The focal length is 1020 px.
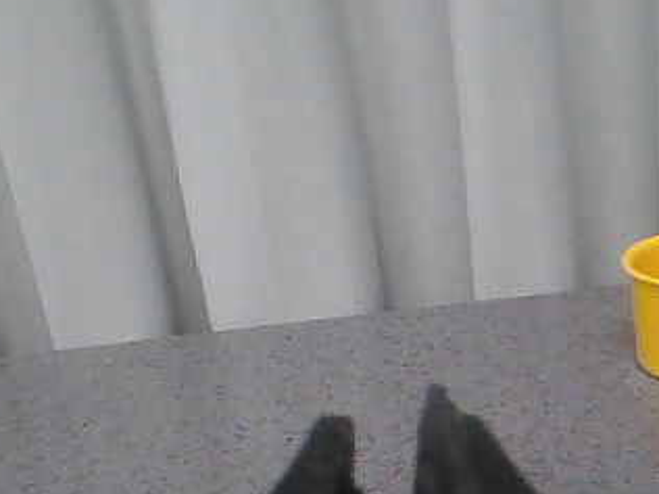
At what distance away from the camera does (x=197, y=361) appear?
0.711 m

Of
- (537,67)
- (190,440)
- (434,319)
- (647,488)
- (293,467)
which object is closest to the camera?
(293,467)

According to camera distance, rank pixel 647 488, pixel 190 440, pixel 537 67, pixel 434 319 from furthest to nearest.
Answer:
pixel 434 319 → pixel 537 67 → pixel 190 440 → pixel 647 488

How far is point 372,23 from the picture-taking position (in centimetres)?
67.7

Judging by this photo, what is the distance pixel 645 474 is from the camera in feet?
1.659

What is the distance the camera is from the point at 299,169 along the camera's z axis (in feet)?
2.308

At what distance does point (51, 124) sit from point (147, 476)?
0.839ft

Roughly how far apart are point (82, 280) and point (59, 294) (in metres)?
0.021

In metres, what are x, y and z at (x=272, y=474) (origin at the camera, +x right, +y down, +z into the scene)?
(-0.031, 0.125, 0.564)

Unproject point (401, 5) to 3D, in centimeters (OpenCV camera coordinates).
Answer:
(4.7, -15.8, 66.8)

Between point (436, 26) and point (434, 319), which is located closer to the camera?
point (436, 26)

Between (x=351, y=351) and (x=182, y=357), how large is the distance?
123 millimetres

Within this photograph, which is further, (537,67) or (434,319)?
(434,319)

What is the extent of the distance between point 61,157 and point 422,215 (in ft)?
0.822

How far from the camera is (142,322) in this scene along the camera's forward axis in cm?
75.6

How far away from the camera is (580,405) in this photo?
573 millimetres

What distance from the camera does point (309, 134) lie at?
69.3 cm

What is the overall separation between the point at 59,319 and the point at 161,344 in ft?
0.255

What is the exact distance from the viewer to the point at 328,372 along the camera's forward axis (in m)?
0.663

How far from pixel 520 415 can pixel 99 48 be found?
1.186 ft

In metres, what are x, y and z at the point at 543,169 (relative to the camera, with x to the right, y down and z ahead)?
(0.145, -0.052, 0.686)

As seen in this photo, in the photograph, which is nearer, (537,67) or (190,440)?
(190,440)

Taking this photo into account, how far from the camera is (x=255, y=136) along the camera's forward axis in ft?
2.286
